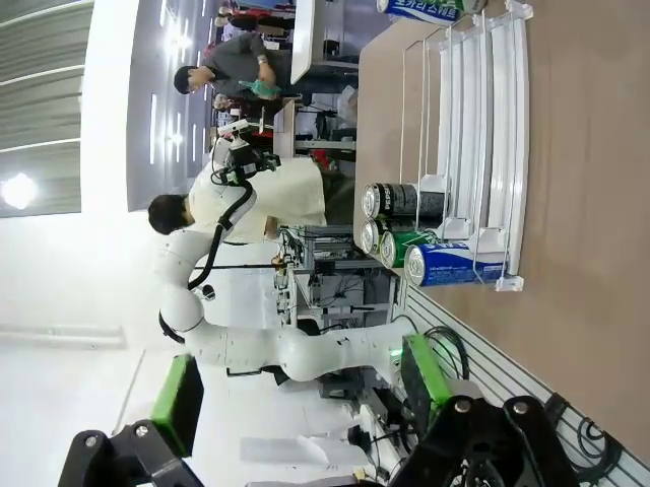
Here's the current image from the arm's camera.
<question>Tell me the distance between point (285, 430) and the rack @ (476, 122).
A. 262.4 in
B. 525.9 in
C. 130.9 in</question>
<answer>C</answer>
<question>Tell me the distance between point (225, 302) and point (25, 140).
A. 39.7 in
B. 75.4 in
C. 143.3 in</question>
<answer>C</answer>
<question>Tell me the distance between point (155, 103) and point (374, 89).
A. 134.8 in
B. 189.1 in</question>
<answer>B</answer>
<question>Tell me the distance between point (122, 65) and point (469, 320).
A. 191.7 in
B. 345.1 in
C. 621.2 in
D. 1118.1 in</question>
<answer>A</answer>
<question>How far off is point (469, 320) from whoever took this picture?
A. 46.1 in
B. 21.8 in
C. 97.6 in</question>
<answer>B</answer>
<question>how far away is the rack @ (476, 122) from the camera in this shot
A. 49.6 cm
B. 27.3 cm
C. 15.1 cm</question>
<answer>A</answer>
